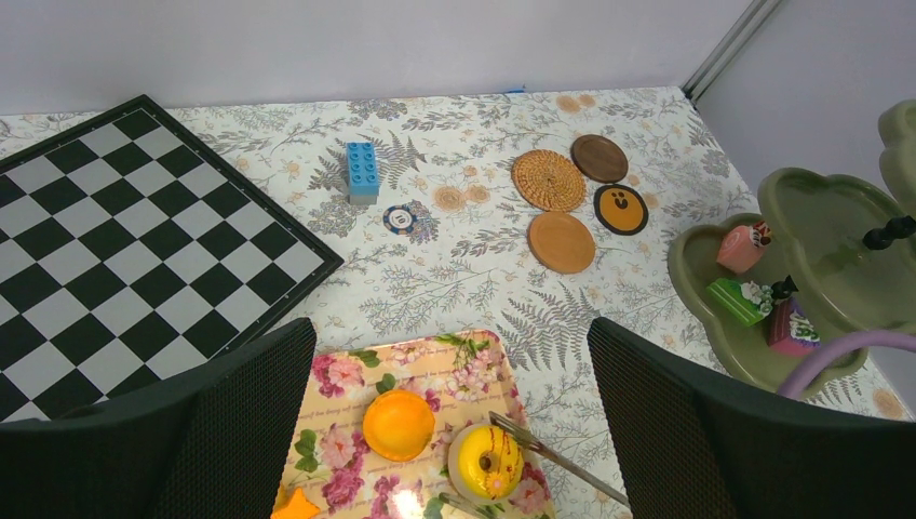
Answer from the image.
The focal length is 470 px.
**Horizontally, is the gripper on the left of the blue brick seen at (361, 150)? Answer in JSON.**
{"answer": false}

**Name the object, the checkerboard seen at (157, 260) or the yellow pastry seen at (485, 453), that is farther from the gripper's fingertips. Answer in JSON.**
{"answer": "checkerboard"}

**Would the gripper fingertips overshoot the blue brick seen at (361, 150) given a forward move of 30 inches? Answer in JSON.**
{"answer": true}

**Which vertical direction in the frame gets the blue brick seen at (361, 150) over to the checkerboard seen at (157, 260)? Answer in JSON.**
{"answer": "down"}

